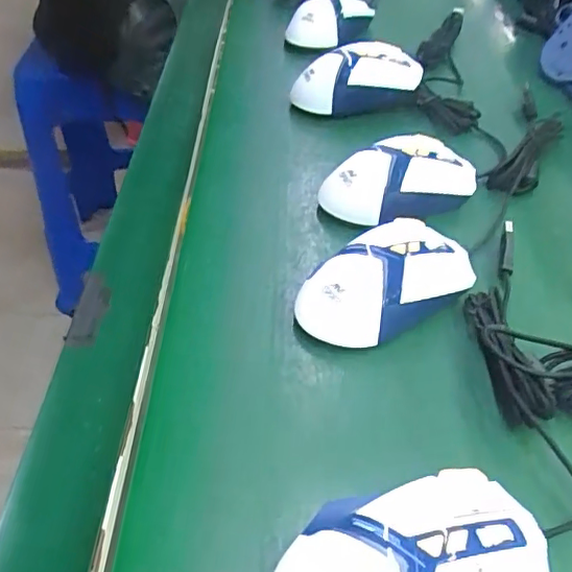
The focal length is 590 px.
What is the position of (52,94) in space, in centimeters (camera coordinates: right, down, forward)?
(-47.2, -38.8, 119.7)

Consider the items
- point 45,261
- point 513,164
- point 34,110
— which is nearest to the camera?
point 513,164

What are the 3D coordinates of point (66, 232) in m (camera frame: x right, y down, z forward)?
(-0.550, -0.134, 1.479)

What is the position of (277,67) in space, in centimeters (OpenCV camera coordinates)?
(-1.1, -26.9, 72.9)

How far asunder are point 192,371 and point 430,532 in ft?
0.588

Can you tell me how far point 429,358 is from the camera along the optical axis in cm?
36.4

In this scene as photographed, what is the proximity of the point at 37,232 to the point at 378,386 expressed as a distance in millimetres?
1407

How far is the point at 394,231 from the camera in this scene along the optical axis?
0.401m

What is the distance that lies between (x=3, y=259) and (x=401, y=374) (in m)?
1.488

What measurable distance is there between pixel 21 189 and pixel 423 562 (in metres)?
1.652

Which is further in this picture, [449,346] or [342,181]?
[342,181]

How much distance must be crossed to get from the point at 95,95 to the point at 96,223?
53.9 centimetres

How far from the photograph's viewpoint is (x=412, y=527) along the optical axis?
24.6 cm

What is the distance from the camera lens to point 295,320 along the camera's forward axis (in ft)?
1.240

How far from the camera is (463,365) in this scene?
359 mm

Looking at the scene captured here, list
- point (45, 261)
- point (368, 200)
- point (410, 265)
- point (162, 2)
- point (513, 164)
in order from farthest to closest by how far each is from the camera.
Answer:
point (45, 261) → point (162, 2) → point (513, 164) → point (368, 200) → point (410, 265)

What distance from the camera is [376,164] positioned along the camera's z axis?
448 mm

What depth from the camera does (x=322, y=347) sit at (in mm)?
366

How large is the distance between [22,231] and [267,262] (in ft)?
4.420

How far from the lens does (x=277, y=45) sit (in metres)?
0.741

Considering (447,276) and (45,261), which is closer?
(447,276)

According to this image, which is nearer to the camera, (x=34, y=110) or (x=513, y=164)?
(x=513, y=164)

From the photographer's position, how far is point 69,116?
4.020 feet
